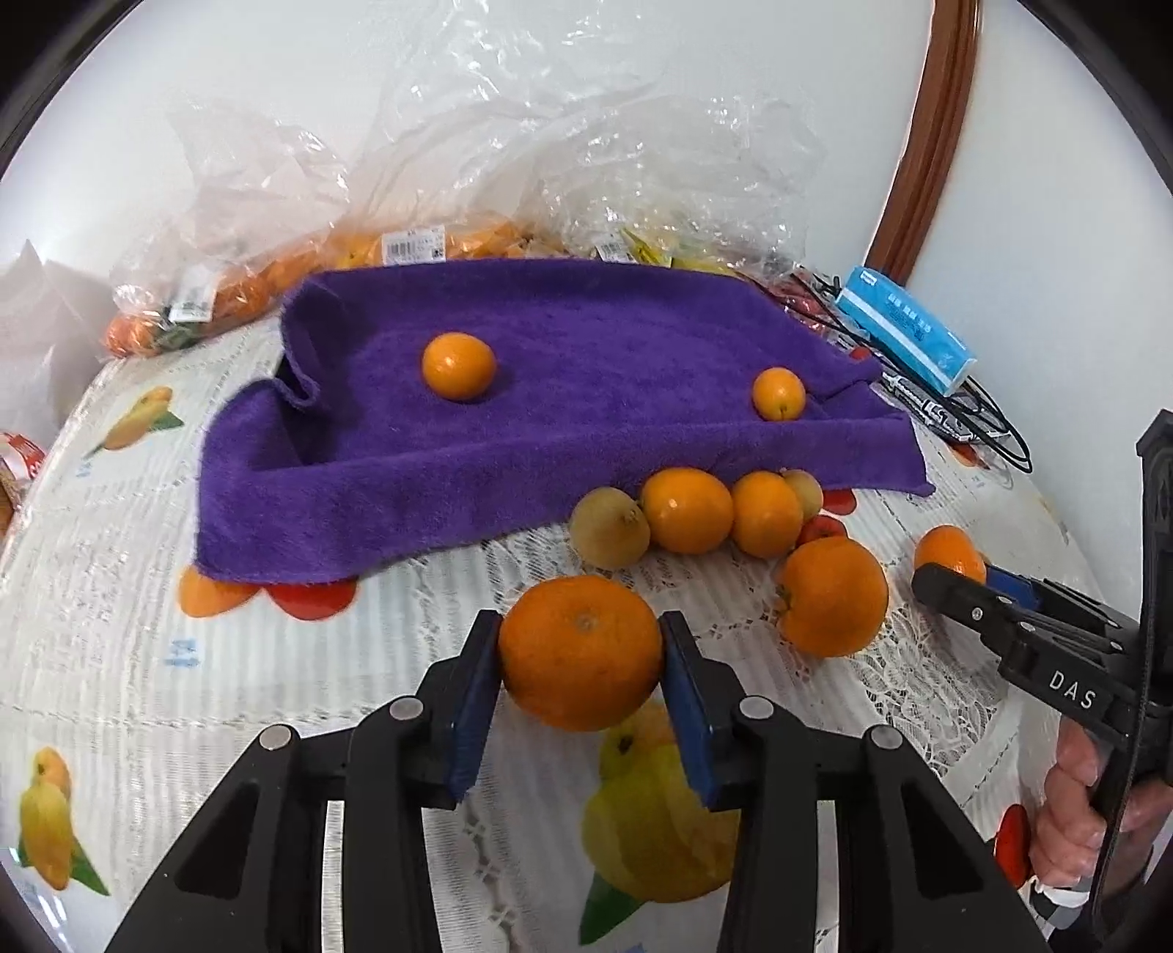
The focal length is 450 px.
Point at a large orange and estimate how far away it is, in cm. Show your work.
Position in the image: (580, 646)
Endpoints: (499, 653), (662, 653)
Size in the image = 662 - 499 = 163 px
Actual size ~ 3.7 cm
Distance from the camera = focal length * actual size / size in the image = 450 * 3.7 / 163 = 10.2 cm
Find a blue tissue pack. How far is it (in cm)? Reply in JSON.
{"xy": [873, 303], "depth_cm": 35.4}
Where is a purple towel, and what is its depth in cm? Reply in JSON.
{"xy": [336, 468], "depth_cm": 12.6}
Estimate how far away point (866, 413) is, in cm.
23.3
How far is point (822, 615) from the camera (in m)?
0.13
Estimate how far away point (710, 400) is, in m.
0.24
